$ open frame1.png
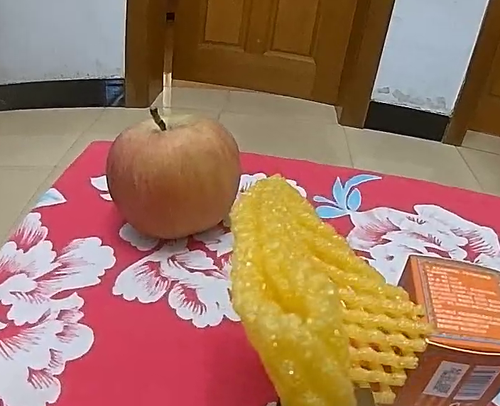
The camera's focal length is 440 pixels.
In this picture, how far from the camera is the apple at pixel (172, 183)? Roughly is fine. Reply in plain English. The camera is separated from the apple at pixel (172, 183) by 20 cm.
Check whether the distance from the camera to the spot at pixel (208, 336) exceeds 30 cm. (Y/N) N.
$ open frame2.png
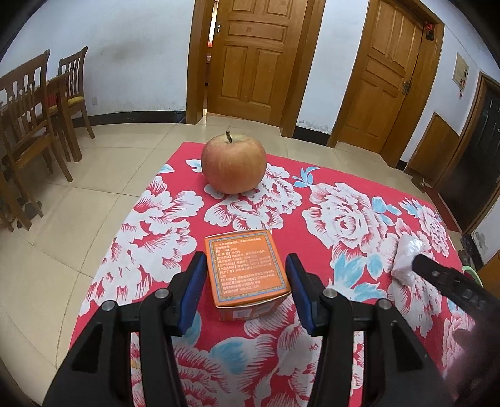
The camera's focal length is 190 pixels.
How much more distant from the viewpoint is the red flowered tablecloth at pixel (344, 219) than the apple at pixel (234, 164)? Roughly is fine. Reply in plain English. Relative to the camera, the red flowered tablecloth at pixel (344, 219) is deeper than the apple at pixel (234, 164) by 4 cm.
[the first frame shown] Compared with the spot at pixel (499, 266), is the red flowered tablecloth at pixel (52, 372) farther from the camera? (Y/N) N.
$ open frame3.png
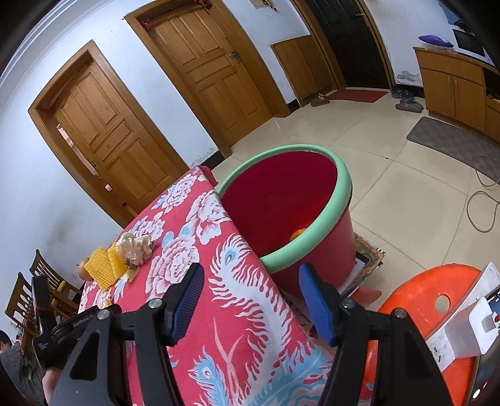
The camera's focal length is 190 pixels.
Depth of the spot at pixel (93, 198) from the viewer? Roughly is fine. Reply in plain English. The spot at pixel (93, 198) is at a depth of 145 cm.
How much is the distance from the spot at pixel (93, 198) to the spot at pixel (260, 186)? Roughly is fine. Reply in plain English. Between the spot at pixel (93, 198) and the spot at pixel (260, 186), the distance is 194 cm.
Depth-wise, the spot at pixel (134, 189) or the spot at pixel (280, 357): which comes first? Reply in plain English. Depth-wise, of the spot at pixel (134, 189) and the spot at pixel (280, 357), the nearer is the spot at pixel (280, 357).
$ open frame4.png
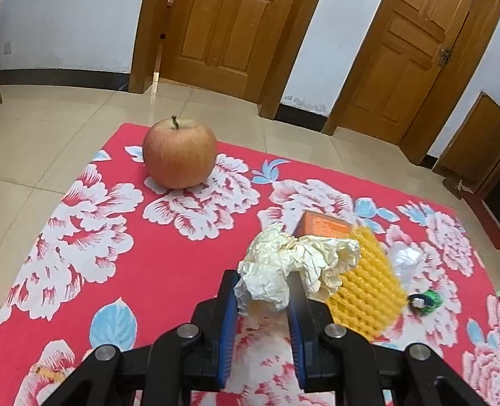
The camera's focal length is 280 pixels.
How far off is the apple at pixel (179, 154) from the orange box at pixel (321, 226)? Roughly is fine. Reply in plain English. The apple at pixel (179, 154) lies at a distance from the orange box at pixel (321, 226) of about 13 cm.
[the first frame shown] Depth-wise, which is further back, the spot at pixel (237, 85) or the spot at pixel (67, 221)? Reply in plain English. Checking the spot at pixel (237, 85) against the spot at pixel (67, 221), the farther from the camera turns out to be the spot at pixel (237, 85).
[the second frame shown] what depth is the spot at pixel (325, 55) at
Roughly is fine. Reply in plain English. The spot at pixel (325, 55) has a depth from the camera of 108 cm.
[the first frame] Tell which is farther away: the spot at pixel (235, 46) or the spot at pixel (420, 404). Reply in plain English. From the camera's viewpoint, the farther of the spot at pixel (235, 46) and the spot at pixel (420, 404) is the spot at pixel (235, 46).
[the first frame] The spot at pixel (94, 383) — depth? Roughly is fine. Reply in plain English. The spot at pixel (94, 383) appears at a camera distance of 16 cm.
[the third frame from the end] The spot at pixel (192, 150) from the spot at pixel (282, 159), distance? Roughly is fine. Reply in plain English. Going straight from the spot at pixel (192, 150) to the spot at pixel (282, 159) covers 14 cm.
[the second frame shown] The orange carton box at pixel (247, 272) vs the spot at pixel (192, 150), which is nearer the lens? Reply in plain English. Measured from the camera, the closer of the orange carton box at pixel (247, 272) and the spot at pixel (192, 150) is the orange carton box at pixel (247, 272).
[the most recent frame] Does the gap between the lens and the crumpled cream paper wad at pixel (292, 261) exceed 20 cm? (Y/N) N.
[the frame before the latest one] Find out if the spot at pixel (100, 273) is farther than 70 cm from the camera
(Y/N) N.
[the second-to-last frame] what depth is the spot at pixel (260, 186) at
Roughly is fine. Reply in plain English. From the look of it, the spot at pixel (260, 186) is 40 cm from the camera.
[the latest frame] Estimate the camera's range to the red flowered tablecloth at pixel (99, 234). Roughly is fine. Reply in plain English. Looking through the camera, the red flowered tablecloth at pixel (99, 234) is about 20 cm away.
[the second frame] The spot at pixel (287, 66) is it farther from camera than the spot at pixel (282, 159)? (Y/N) Y.
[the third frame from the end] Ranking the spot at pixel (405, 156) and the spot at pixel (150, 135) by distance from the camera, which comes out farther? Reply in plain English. In terms of distance to the camera, between the spot at pixel (405, 156) and the spot at pixel (150, 135) the larger belongs to the spot at pixel (405, 156).
